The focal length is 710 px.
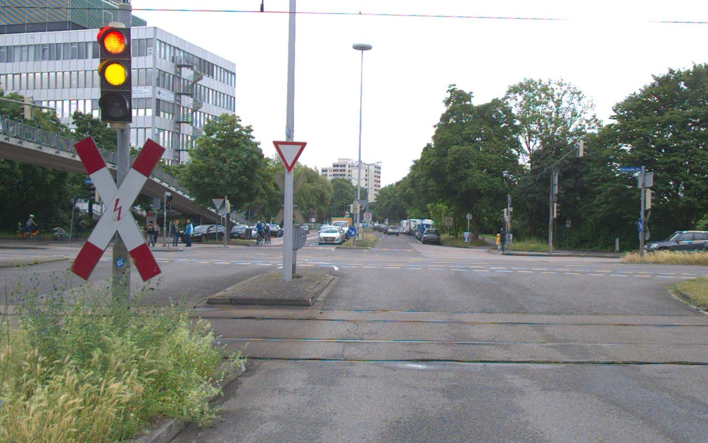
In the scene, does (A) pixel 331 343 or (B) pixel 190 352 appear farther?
(A) pixel 331 343

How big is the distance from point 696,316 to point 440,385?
815 centimetres

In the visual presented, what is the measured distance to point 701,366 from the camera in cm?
800

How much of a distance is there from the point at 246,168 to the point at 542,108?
29.3 meters

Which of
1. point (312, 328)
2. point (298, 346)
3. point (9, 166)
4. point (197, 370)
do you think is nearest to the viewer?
point (197, 370)

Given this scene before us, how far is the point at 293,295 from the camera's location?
14.1 metres

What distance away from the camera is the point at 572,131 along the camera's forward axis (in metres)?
64.1

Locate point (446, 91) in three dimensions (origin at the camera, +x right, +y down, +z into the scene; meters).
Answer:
(8.87, -11.79, 67.53)

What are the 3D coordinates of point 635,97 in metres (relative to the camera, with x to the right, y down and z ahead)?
(22.10, -9.32, 55.10)

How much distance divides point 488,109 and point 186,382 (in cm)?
6313

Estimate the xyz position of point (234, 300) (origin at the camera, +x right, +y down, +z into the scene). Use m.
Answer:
(-2.27, 1.44, 13.67)

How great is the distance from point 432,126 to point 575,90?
1401cm

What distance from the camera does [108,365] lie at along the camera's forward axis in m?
5.25

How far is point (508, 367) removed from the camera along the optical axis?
7740 millimetres

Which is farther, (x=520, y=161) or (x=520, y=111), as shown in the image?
(x=520, y=161)

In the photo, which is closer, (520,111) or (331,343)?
(331,343)

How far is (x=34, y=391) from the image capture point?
185 inches

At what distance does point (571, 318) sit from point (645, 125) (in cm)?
4558

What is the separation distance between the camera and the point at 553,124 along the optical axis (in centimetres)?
6825

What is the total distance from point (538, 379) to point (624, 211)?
165 ft

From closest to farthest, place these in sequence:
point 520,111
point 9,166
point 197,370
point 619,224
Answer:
point 197,370, point 9,166, point 619,224, point 520,111

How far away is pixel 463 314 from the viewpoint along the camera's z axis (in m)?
12.7

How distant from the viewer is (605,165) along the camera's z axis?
5536cm
